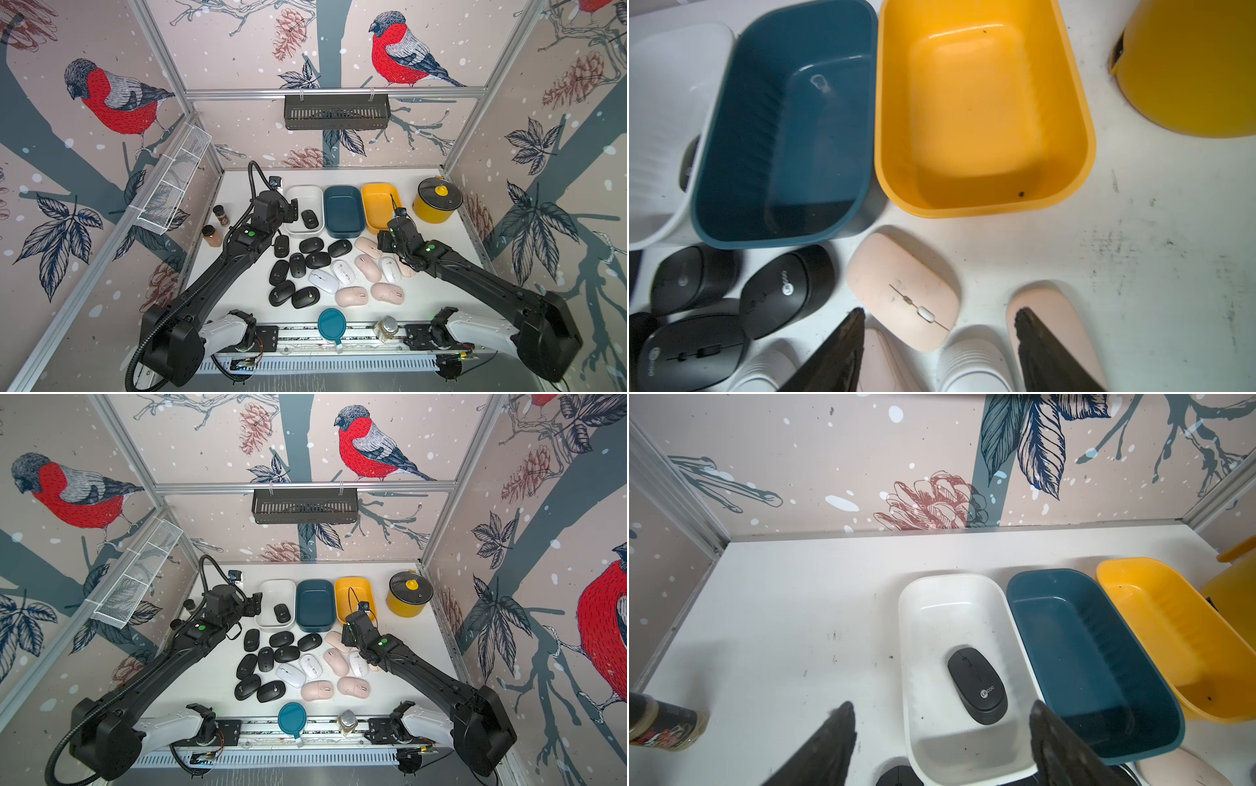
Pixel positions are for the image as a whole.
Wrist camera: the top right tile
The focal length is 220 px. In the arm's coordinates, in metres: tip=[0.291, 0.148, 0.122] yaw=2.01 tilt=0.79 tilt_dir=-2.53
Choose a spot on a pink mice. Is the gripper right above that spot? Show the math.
Pink mice: pixel (903, 288)
Spot straight below the gripper: (963, 294)
Offset right in the image ≈ -0.048 m
Offset up in the image ≈ 0.005 m
Image right, in the arm's axes = (cos(yaw), sin(yaw)) = (cos(2.01), sin(2.01)) = (-0.425, 0.905)
Image up, in the arm's axes = (-sin(yaw), cos(yaw)) = (-0.905, -0.425)
Move = offset right × image right + offset up × image up = -0.048 × (-0.425, 0.905) + 0.005 × (-0.905, -0.425) = (0.016, -0.046) m
New position = tip + move = (0.291, 0.148) + (0.016, -0.046) = (0.307, 0.102) m
Length of the move = √(0.016² + (-0.046)²) = 0.049 m
Lined up (within 0.02 m)? 0.049 ≥ 0.02, so no
